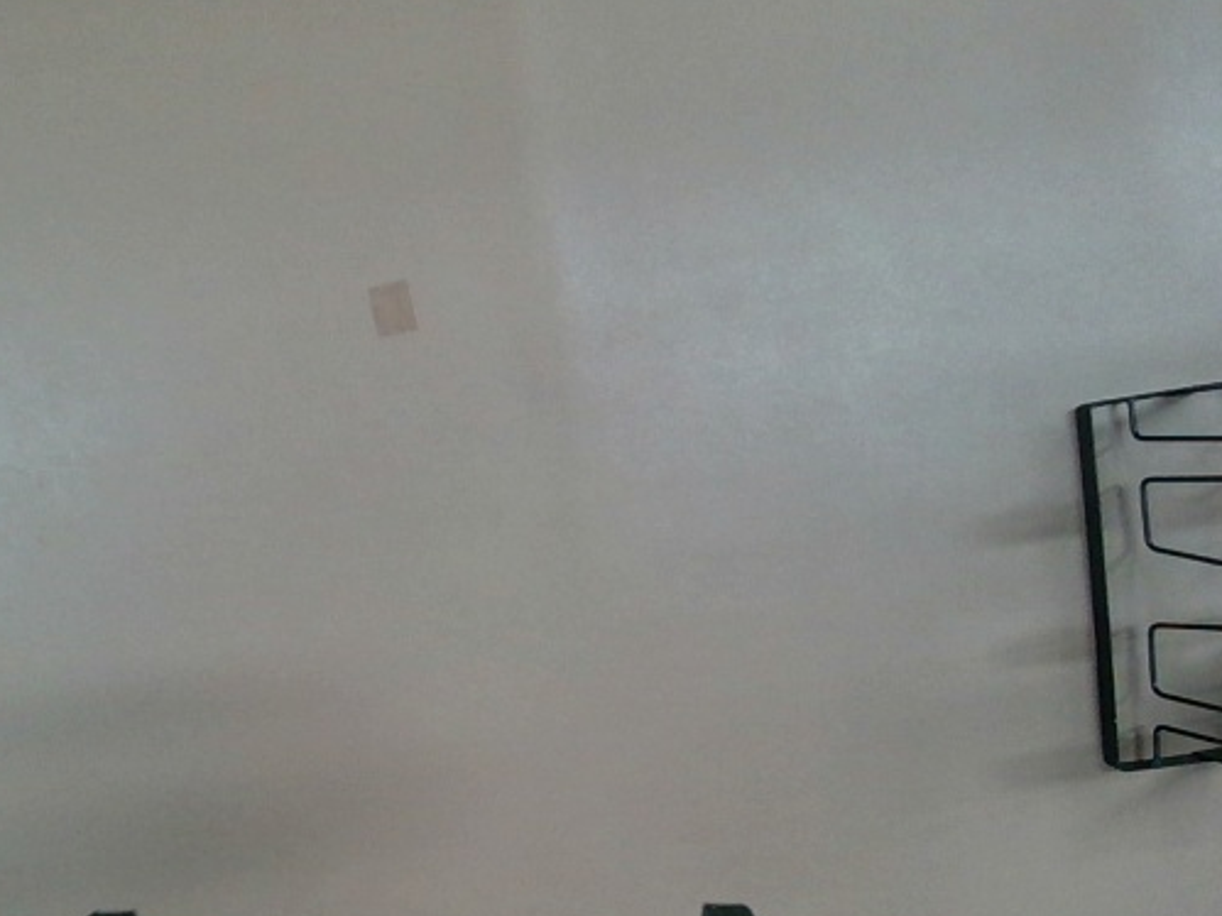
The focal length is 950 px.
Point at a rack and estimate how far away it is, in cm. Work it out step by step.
Location: (1174, 581)
Opposite edges: (1168, 390), (1168, 765)
Apparent size = 765 - 390 = 375 px
True size ~ 23.0 cm
Depth = focal length * true size / apparent size = 950 * 23.0 / 375 = 58.3 cm
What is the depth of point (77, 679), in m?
0.577
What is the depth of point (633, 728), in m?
0.581
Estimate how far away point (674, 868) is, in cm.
58.9
